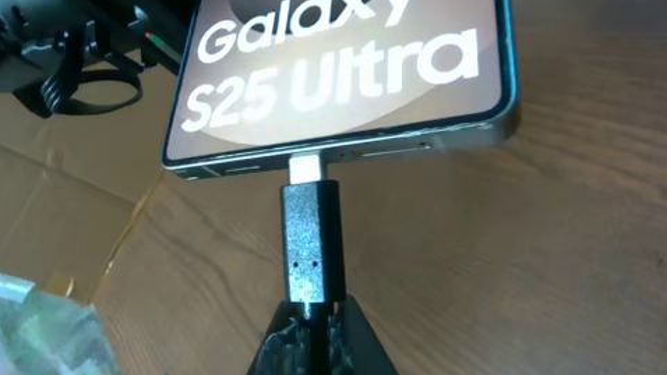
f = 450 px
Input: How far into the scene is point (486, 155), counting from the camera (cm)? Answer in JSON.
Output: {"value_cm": 40.0}
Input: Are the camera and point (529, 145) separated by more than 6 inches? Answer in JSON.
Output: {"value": true}
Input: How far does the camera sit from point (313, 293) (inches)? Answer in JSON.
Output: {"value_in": 3.4}
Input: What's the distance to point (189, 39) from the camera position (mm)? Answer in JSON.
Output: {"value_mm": 119}
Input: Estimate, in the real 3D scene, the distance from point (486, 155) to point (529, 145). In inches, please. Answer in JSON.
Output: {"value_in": 1.4}
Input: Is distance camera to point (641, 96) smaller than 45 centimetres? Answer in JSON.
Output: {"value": true}
